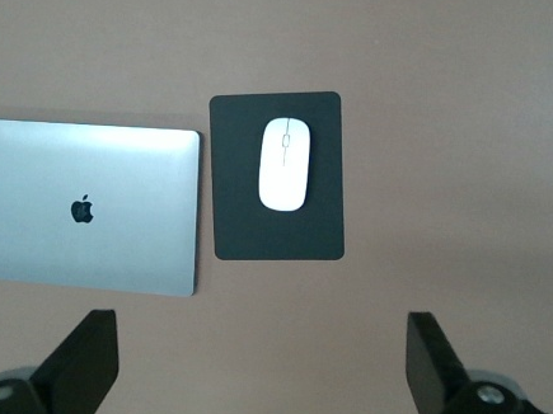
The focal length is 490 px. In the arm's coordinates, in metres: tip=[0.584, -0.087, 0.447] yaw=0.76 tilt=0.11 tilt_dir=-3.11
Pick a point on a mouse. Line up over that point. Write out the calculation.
Mouse: at (284, 164)
Where the gripper would land: (316, 196)
Offset right in the picture ≈ -0.038 m
Offset up in the picture ≈ 0.041 m
Picture right, in the arm's axes = (cos(yaw), sin(yaw)) = (cos(0.76), sin(0.76)) = (0.725, 0.689)
Picture up, in the arm's axes = (-sin(yaw), cos(yaw)) = (-0.689, 0.725)
Move = offset right · picture right + offset up · picture up = -0.038 · (0.725, 0.689) + 0.041 · (-0.689, 0.725) = (-0.056, 0.004) m
New position = tip + move = (0.584, -0.087) + (-0.056, 0.004) = (0.528, -0.083) m
Distance to move = √((-0.056)² + 0.004²) = 0.056 m
Already lined up (within 0.02 m)? 0.056 ≥ 0.02, so no
